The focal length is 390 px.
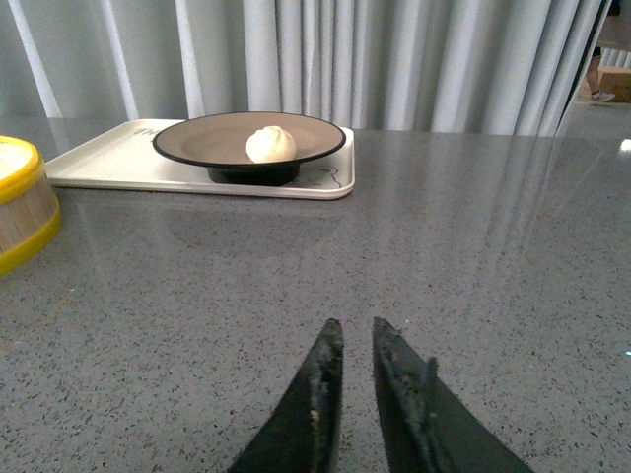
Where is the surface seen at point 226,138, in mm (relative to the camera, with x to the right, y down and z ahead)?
(-120, -138, 524)

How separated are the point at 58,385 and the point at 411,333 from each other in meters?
0.21

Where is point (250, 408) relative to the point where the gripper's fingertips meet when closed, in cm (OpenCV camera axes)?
(-4.2, 6.6, 10.6)

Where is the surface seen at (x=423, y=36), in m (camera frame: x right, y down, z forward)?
(0.173, -0.330, 0.628)

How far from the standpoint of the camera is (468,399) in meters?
0.21

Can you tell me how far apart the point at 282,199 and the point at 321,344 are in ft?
1.18

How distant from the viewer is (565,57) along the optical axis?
617 millimetres

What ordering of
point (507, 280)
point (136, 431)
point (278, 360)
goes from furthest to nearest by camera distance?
point (507, 280) > point (278, 360) > point (136, 431)

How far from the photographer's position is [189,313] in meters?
0.27

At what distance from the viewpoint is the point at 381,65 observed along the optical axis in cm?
67.2

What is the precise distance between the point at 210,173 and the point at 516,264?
0.35 meters

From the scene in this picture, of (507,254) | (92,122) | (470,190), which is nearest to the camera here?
(507,254)

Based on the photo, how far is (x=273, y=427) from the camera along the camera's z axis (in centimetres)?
6.3

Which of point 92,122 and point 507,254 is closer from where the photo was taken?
point 507,254

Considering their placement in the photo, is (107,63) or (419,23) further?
(107,63)

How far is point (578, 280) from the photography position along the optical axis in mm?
313

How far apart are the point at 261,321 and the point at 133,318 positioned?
0.286 ft

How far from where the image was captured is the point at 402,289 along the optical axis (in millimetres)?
299

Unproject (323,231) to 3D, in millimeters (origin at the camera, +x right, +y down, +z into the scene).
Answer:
(8, -10, 377)

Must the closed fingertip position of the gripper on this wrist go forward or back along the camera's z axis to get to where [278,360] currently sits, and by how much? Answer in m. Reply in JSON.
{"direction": "forward", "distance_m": 0.135}

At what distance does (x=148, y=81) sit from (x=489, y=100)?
1.999 feet

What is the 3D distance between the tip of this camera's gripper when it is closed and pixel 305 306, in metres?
0.18

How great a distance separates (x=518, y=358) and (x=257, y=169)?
0.892 ft

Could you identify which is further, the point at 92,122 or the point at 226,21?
the point at 92,122

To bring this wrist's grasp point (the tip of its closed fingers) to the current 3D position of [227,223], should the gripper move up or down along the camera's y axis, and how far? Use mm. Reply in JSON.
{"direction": "up", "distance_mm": 40}

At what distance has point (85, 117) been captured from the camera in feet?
2.49

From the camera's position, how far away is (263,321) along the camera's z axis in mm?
265
